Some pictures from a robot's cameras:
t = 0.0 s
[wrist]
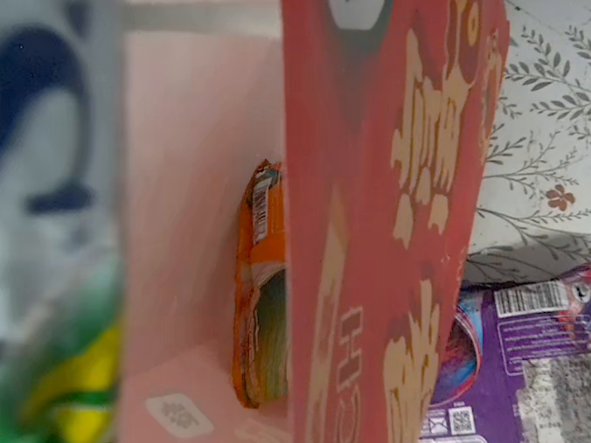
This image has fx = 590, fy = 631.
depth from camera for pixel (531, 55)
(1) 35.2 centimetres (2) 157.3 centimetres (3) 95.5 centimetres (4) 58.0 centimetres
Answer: (1) 35.2 centimetres
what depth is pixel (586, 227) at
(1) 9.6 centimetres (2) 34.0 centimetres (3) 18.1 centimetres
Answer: (2) 34.0 centimetres
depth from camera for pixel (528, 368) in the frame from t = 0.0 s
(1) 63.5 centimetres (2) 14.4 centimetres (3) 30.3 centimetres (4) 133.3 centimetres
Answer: (3) 30.3 centimetres
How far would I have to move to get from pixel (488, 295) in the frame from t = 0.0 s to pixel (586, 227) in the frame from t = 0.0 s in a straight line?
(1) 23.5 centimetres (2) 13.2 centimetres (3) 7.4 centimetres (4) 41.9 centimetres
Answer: (3) 7.4 centimetres
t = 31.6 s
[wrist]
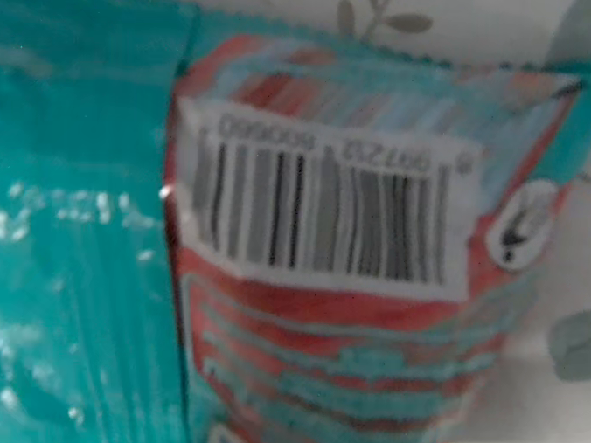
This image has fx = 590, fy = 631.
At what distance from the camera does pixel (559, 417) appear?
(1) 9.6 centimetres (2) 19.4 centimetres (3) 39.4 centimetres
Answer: (1) 9.6 centimetres
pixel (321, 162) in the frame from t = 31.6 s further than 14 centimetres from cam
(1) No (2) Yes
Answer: (1) No
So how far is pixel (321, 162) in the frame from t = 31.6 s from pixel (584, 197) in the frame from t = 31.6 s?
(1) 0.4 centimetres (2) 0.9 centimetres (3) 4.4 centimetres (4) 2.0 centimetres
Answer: (3) 4.4 centimetres
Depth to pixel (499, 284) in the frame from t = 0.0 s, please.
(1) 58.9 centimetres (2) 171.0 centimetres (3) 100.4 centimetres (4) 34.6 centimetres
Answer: (4) 34.6 centimetres
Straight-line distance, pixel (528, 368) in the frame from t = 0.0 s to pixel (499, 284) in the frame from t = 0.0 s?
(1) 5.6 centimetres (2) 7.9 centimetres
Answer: (1) 5.6 centimetres
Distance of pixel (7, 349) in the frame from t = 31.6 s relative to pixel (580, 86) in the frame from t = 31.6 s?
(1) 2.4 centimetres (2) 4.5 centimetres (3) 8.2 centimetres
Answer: (3) 8.2 centimetres
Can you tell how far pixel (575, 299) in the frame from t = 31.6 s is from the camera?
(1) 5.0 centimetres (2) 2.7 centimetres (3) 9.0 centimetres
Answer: (3) 9.0 centimetres
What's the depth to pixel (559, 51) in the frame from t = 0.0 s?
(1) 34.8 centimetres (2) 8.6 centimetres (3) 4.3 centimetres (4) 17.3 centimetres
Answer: (1) 34.8 centimetres
